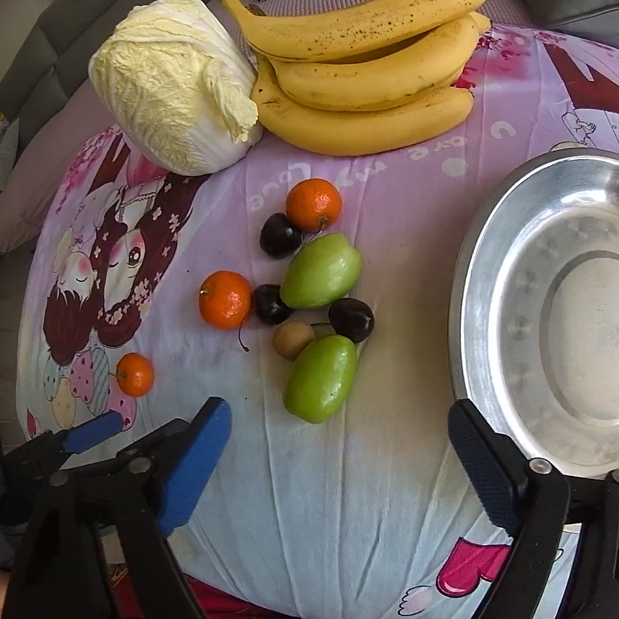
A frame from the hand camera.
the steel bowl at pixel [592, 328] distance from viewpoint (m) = 0.15
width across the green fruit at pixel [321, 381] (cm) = 3
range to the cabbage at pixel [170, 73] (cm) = 13
